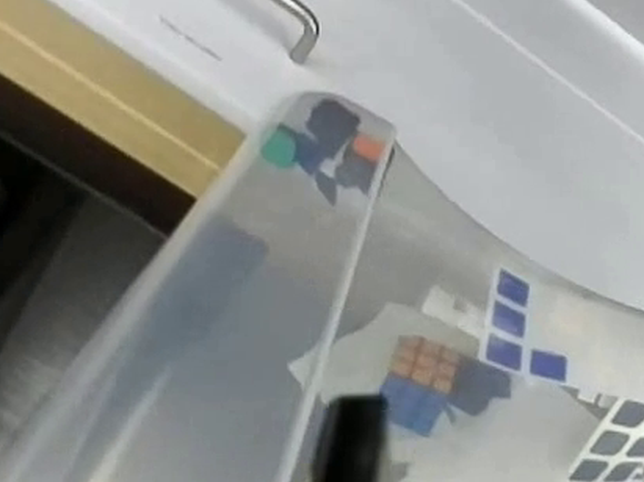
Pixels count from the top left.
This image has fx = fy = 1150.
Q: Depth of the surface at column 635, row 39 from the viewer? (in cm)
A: 98 cm
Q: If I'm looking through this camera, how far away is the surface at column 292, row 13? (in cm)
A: 67 cm
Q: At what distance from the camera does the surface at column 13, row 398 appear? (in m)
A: 0.66 m
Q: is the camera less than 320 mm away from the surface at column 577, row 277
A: no
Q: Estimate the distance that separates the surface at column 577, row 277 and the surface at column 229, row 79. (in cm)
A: 23 cm
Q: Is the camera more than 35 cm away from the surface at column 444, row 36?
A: yes
